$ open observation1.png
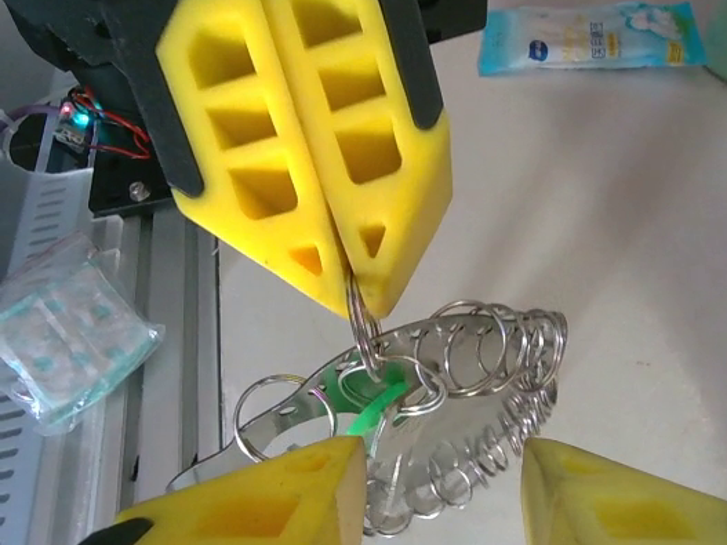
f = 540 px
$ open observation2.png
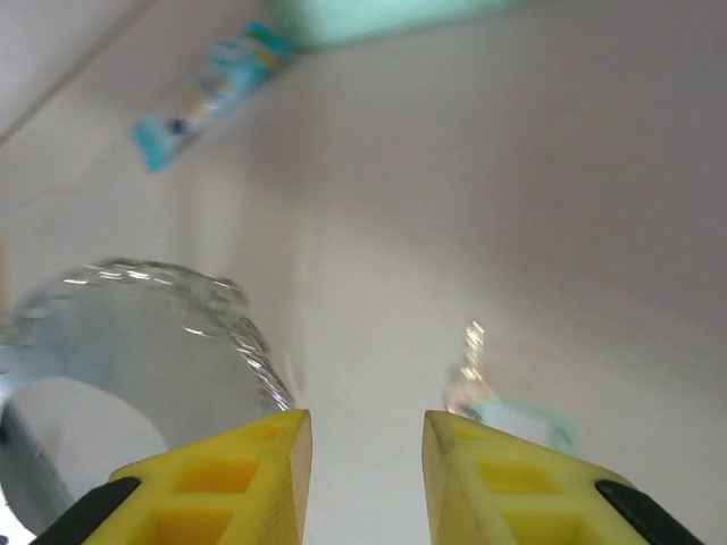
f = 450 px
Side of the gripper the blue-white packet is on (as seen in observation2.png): left
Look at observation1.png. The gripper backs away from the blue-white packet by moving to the left.
